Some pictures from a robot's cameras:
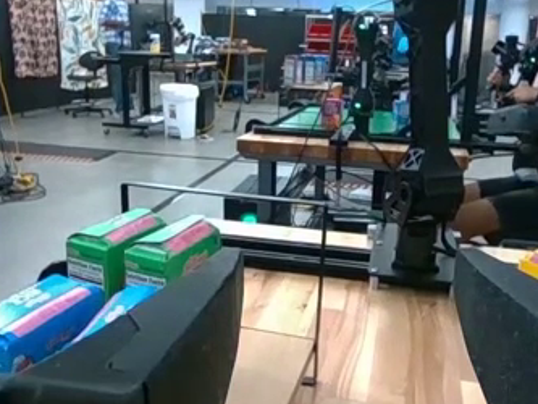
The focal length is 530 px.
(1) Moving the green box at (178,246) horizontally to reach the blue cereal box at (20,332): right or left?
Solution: Left.
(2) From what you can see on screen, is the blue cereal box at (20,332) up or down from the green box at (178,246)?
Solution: Down.
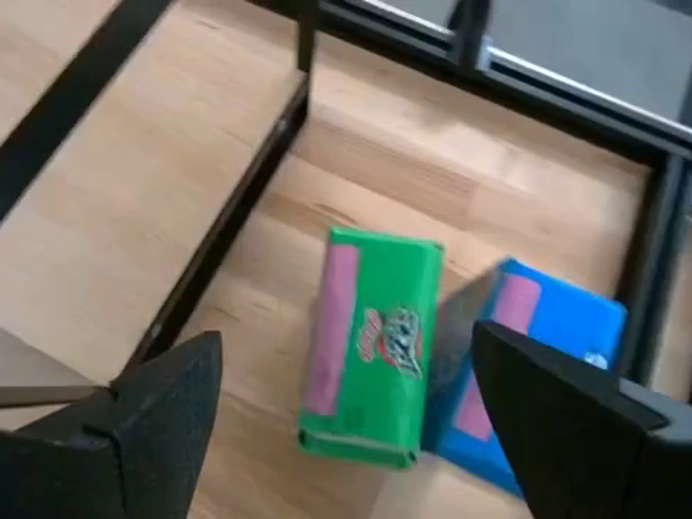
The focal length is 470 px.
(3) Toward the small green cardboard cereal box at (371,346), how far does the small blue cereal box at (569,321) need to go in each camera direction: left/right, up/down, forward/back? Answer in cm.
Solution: Left by 6.7 cm, down by 0.7 cm, back by 0.8 cm.
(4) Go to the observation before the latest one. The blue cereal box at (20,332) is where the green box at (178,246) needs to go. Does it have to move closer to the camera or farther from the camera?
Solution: Closer.
